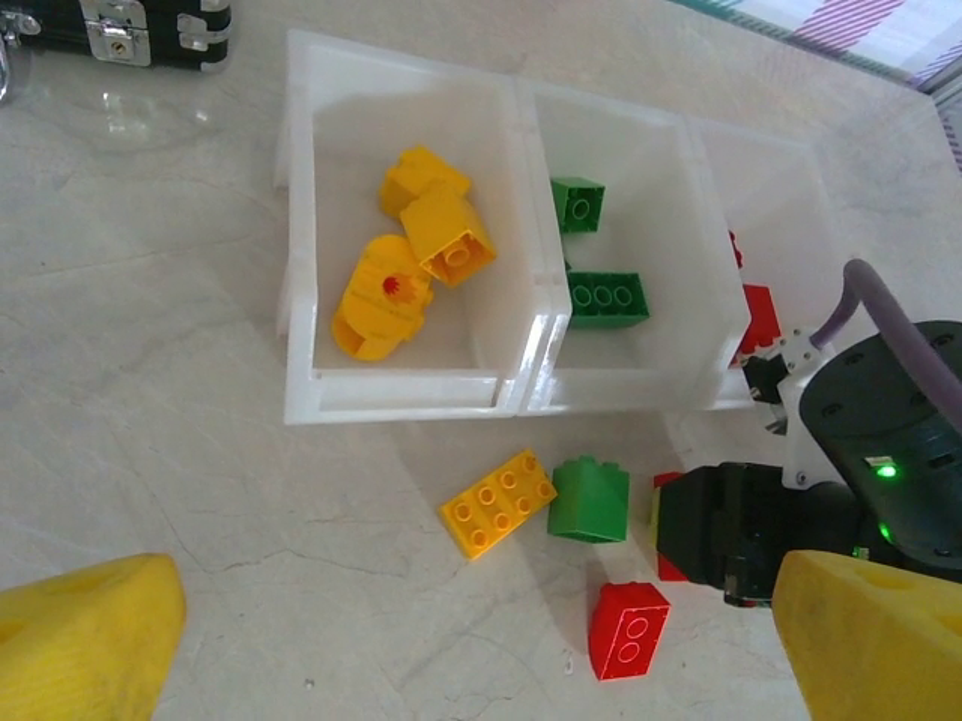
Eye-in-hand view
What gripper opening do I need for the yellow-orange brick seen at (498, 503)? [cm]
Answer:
3
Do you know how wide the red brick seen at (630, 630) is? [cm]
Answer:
4
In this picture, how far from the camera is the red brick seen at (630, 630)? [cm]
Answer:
31
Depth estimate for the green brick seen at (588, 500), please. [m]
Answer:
0.32
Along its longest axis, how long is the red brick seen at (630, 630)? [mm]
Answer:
54
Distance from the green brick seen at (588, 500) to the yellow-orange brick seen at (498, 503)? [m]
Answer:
0.05
